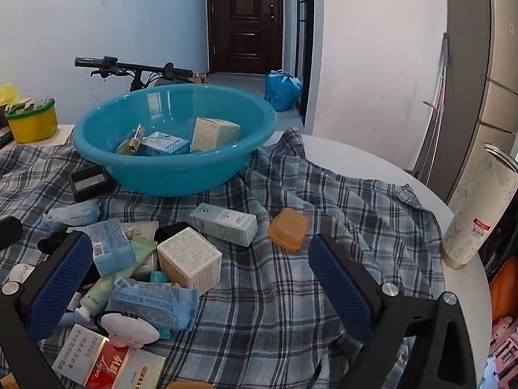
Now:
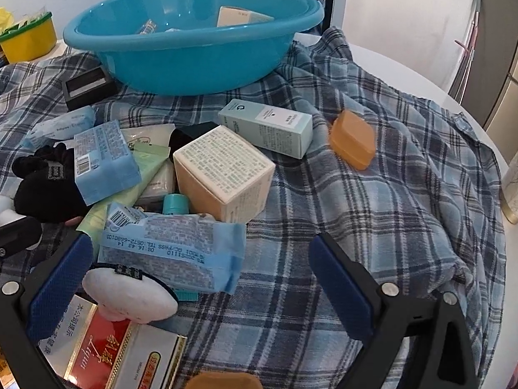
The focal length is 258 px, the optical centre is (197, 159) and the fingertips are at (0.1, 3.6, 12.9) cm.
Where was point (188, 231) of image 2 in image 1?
[163, 292]
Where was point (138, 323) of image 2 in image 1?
[134, 348]
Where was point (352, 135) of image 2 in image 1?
[283, 230]
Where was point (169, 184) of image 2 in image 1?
[154, 265]
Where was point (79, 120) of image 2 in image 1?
[88, 213]
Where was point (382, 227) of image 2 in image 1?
[303, 291]
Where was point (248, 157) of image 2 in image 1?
[204, 249]
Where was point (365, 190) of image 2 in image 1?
[290, 267]
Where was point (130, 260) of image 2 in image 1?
[128, 308]
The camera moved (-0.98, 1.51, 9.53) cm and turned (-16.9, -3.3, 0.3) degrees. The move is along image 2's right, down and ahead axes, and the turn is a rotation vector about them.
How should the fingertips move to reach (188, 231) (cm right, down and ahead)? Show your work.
In image 1: (163, 292)
Lens distortion: too large to triangulate
Estimated depth ≈ 12.9 cm
Right of the camera = (x − centre x) × depth ÷ focal length = (188 − 197) × 12.9 ÷ 258 = -0.5 cm
Down from the camera = (y − centre y) × depth ÷ focal length = (231 − 159) × 12.9 ÷ 258 = 3.6 cm
Offset = (right, down, depth) − fingertips = (-0.5, 3.6, 12.9) − (0.1, 3.6, 12.9) = (-0.6, 0.0, 0.0) cm
Between the fingers? yes
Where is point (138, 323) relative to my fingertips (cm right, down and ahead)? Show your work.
In image 1: (134, 348)
Lens distortion: too large to triangulate
Estimated depth ≈ 11.5 cm
Right of the camera ≈ -3.2 cm
Down from the camera ≈ 8.8 cm
Offset = (right, down, depth) − fingertips = (-3.2, 8.8, 11.5) − (0.1, 3.6, 12.9) = (-3.3, 5.2, -1.4) cm
Between the fingers? no
